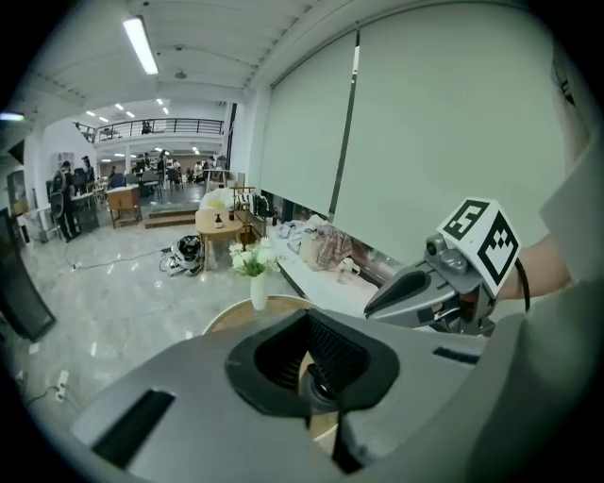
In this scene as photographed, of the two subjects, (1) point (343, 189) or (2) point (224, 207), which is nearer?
(1) point (343, 189)

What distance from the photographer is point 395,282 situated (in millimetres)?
168

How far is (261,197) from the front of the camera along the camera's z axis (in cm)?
153.3

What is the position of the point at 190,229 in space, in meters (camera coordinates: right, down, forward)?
(-1.982, -0.171, 2.097)

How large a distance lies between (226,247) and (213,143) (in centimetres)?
563.2

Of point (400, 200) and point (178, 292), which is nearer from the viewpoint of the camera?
point (400, 200)

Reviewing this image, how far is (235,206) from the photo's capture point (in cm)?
200.7

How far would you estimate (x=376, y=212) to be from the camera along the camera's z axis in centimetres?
83.1

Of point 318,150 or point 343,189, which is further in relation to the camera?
point 318,150

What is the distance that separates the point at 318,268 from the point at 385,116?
110.9cm

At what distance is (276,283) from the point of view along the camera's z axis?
1390 mm

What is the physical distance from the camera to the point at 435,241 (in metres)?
0.136

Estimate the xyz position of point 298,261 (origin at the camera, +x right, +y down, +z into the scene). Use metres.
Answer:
(-0.042, 0.183, 1.157)

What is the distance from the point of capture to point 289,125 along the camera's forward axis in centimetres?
141.7

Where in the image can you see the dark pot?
[321, 385]

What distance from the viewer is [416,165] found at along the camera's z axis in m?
0.589

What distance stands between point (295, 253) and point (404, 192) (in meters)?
0.909

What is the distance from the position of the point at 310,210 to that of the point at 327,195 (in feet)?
1.713
